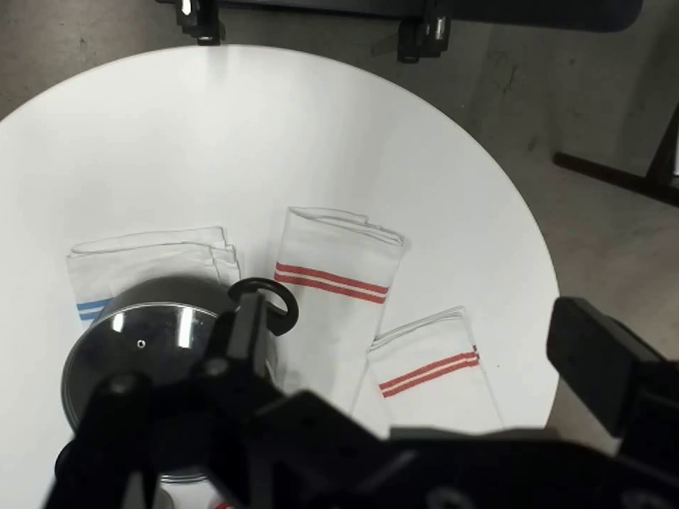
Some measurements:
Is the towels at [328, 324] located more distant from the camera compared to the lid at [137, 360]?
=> Yes
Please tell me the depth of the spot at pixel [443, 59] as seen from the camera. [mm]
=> 1293 millimetres
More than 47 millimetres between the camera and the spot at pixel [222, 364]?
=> Yes
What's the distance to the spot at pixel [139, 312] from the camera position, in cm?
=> 55.8 centimetres
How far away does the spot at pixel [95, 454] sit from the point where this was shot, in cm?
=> 8.8 centimetres
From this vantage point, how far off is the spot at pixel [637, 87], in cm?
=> 136.6 centimetres
